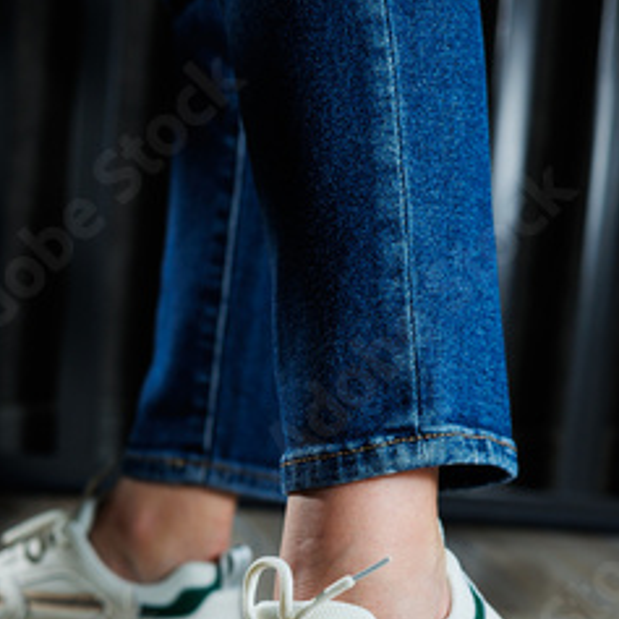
<question>Give the depth of the jeans hem at <406, 455> relative to the camera. Roughly is fine.</question>
<answer>89 cm</answer>
